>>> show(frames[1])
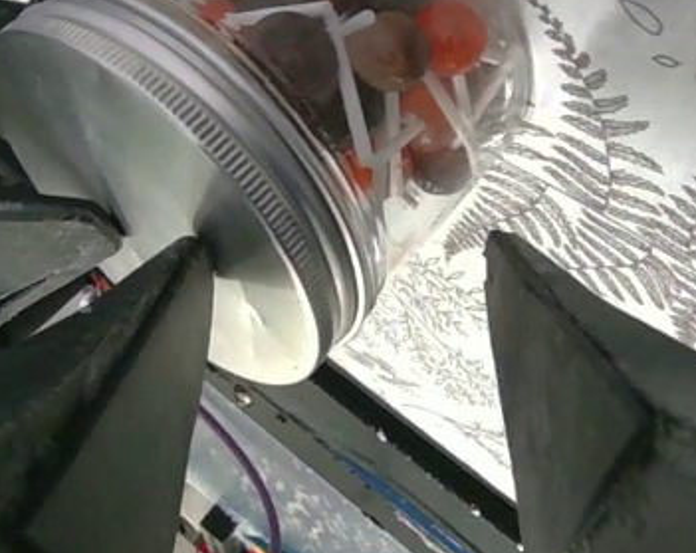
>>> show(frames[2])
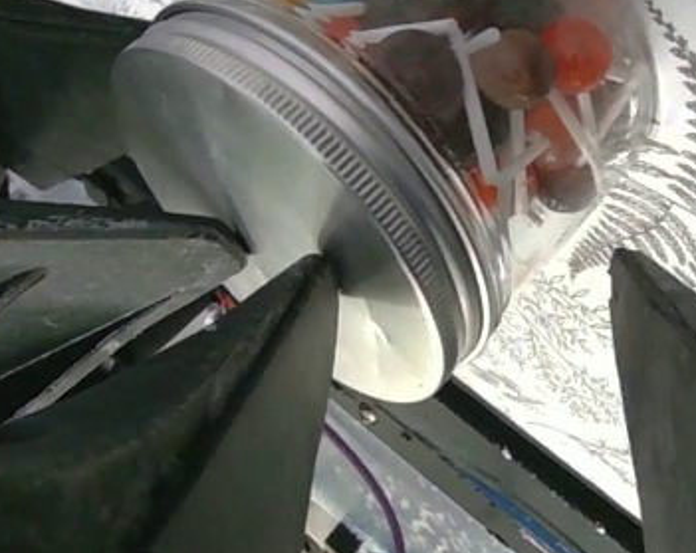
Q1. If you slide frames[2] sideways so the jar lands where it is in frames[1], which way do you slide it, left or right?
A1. left

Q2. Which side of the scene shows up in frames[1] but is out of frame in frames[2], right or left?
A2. right

